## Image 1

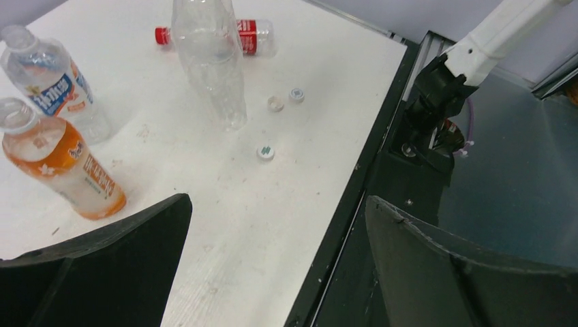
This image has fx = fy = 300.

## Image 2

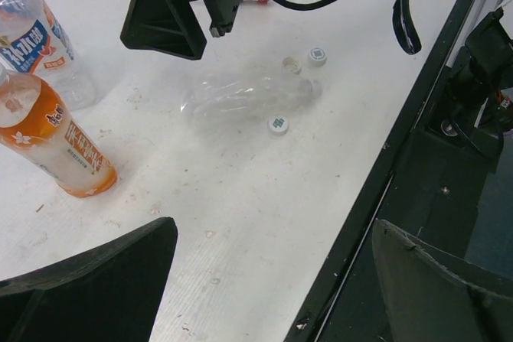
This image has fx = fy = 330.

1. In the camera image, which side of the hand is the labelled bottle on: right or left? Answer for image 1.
left
